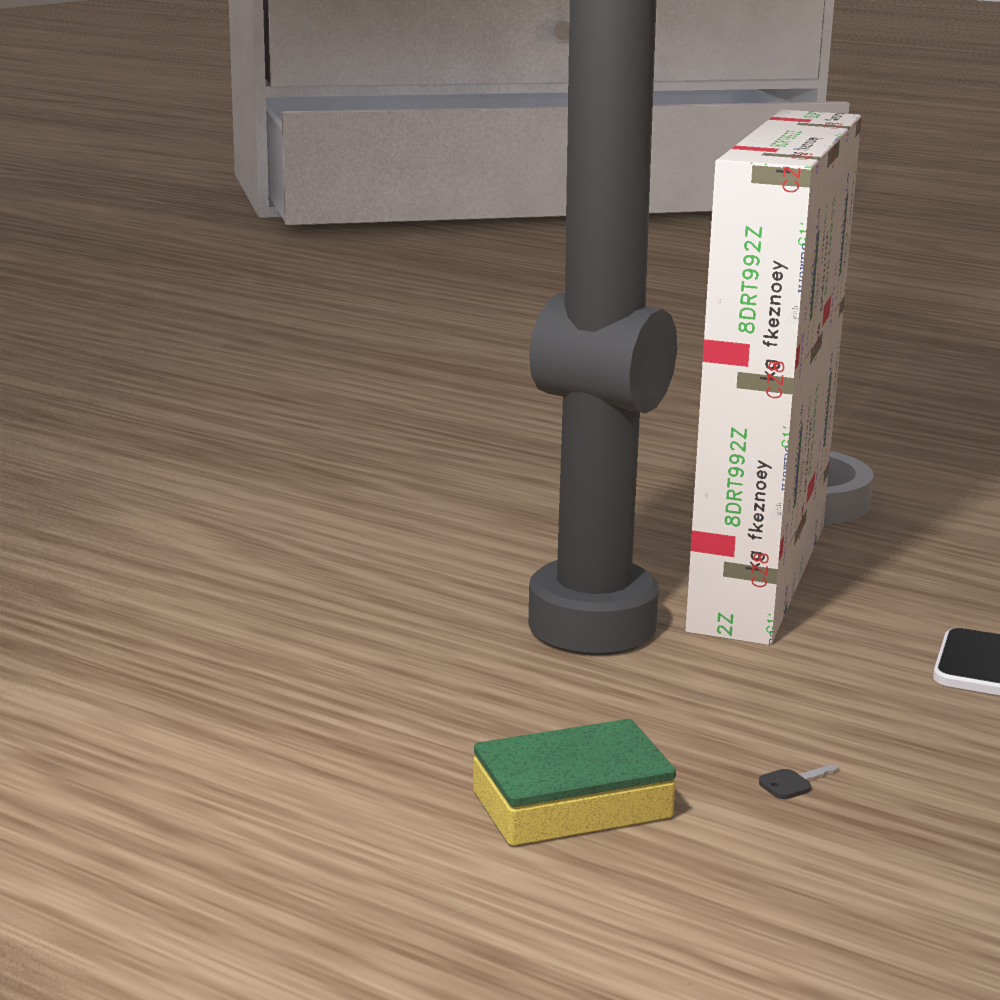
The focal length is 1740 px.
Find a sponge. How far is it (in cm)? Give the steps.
Pixel: (573, 781)
Endpoints: (478, 796), (673, 766)
Span in pixels = sqrt((673 - 478)^2 + (796 - 766)^2) = 197 px
True span: about 9.9 cm
Distance = focal length * true span / span in pixels = 1740 * 9.9 / 197 = 87.4 cm
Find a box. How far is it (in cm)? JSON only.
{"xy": [769, 368], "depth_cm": 100.6}
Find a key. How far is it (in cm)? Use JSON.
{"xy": [792, 781], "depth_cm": 90.8}
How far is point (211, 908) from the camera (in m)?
0.797
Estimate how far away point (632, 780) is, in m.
0.858
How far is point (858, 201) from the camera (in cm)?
236.7
